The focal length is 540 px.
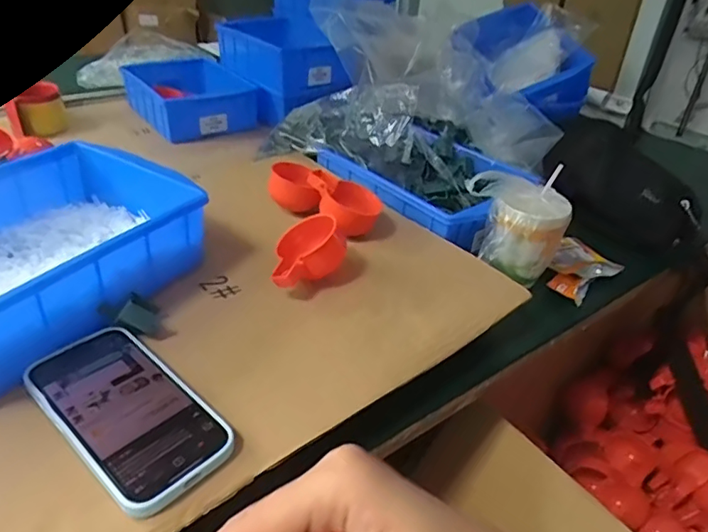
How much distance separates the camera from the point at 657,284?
2.095ft

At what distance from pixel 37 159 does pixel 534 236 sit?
0.481m

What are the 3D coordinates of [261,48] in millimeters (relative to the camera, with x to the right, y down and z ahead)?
(-161, -377, 935)

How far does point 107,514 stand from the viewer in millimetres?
305

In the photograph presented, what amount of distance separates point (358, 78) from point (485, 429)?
608mm

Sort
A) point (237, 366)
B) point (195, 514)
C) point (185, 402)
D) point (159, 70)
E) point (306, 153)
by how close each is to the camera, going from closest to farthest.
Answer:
1. point (195, 514)
2. point (185, 402)
3. point (237, 366)
4. point (306, 153)
5. point (159, 70)

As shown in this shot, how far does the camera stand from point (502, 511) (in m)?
0.517

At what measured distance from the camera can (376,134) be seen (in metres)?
0.613

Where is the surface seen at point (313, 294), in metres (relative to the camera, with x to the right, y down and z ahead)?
(-0.036, 0.025, 0.484)

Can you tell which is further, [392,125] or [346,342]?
[392,125]

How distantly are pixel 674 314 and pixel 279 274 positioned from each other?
53.2cm

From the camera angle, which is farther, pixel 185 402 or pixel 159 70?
pixel 159 70

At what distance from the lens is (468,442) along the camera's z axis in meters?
0.533

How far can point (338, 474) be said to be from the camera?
187 millimetres

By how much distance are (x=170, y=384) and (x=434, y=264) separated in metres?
0.264

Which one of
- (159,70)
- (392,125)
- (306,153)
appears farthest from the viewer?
(159,70)

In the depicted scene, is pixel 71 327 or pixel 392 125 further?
pixel 392 125

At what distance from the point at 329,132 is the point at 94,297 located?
0.363m

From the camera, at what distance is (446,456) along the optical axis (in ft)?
1.778

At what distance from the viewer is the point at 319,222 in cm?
48.8

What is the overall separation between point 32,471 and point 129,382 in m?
0.076

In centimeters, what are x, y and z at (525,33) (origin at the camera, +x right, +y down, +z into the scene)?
(30.2, -40.9, 95.0)

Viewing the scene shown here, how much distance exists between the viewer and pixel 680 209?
64.6 centimetres
